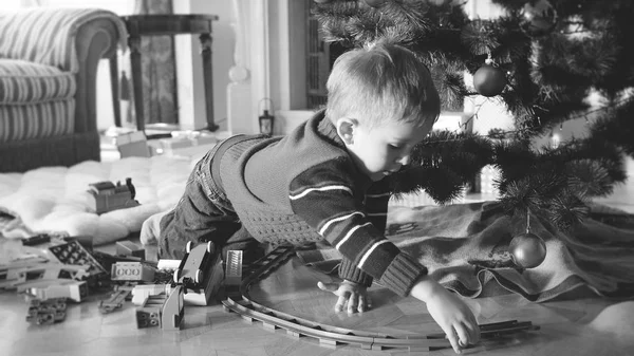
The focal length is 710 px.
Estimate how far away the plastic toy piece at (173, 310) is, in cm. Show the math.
Opposite edges: (177, 285), (173, 330)
Real span ≈ 7.1 cm
Span in pixels = sqrt((177 - 173)^2 + (330 - 285)^2) = 45 px
Depth = focal length * real span / span in pixels = 710 * 7.1 / 45 = 112.0 cm
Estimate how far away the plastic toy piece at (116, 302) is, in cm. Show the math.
Opposite edges: (99, 310), (131, 289)
Real span ≈ 6.8 cm
Span in pixels = sqrt((131 - 99)^2 + (310 - 289)^2) = 38 px
Depth = focal length * real span / span in pixels = 710 * 6.8 / 38 = 127.1 cm
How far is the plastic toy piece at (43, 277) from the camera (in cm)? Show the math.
Opposite edges: (0, 283), (88, 268)
Real span ≈ 16.6 cm
Span in pixels = sqrt((88 - 0)^2 + (283 - 268)^2) = 89 px
Depth = focal length * real span / span in pixels = 710 * 16.6 / 89 = 132.4 cm
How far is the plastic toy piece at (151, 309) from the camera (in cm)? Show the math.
Opposite edges: (153, 285), (148, 327)
Real span ≈ 6.9 cm
Span in pixels = sqrt((153 - 148)^2 + (327 - 285)^2) = 42 px
Depth = focal length * real span / span in pixels = 710 * 6.9 / 42 = 116.6 cm
